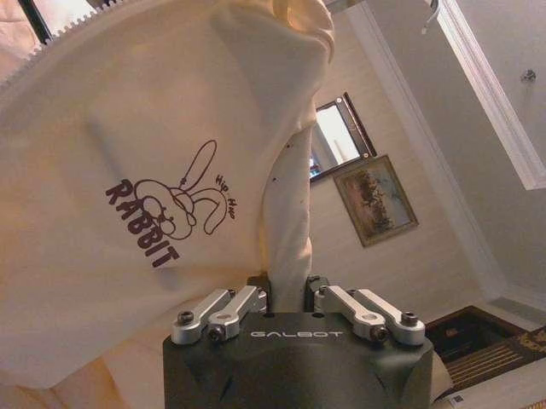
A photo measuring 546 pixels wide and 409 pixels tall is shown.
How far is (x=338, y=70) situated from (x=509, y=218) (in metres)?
2.225

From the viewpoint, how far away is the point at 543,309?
9.081 ft

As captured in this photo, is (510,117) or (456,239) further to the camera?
(456,239)

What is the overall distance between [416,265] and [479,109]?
1.641 metres

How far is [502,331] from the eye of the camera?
2771 millimetres

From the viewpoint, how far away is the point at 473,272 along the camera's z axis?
11.286ft

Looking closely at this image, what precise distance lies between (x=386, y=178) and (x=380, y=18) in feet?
5.520

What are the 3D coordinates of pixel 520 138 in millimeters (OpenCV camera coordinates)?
(1871, -507, 2450)

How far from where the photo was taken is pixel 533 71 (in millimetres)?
2134

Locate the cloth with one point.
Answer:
[129, 170]

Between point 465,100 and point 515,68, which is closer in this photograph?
point 515,68

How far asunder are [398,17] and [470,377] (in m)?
3.115

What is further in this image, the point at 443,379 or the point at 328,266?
the point at 328,266

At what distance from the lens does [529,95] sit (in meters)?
2.249

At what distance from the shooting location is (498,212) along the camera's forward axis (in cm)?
298.0

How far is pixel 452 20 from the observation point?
255.2 centimetres

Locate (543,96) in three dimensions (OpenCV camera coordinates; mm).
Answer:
(1788, -715, 2147)

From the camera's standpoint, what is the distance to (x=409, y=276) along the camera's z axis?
3.493 m
